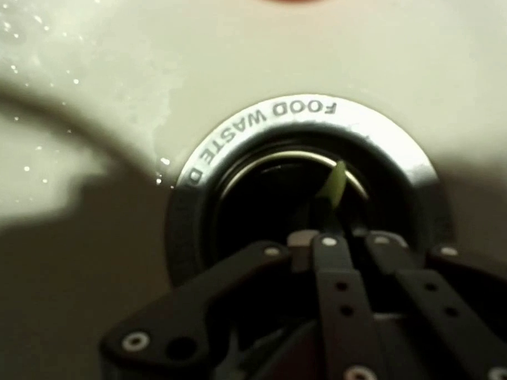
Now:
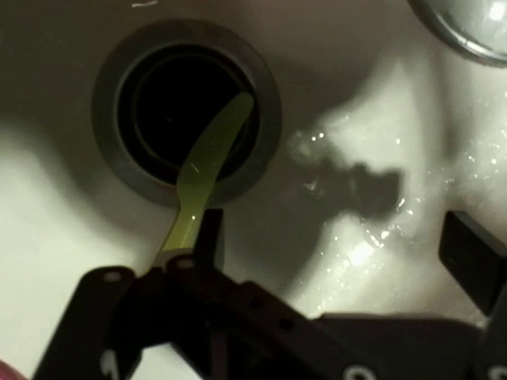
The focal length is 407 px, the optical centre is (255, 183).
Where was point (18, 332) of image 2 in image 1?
out of view
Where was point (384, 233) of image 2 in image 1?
out of view
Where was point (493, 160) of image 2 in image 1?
out of view
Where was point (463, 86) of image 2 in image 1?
out of view
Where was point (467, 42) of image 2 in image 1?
out of view
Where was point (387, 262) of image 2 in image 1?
out of view
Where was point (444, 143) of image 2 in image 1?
out of view
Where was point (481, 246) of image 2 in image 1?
on the gripper
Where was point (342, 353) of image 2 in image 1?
on the gripper
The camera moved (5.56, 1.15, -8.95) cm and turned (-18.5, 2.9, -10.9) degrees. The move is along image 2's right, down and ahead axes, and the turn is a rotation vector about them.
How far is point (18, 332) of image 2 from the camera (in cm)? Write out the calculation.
In image 1: out of view, so can't triangulate
Depth by eye ≈ 26.0 cm
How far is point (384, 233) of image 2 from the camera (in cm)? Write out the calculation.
In image 1: out of view, so can't triangulate
Depth by eye ≈ 27.1 cm
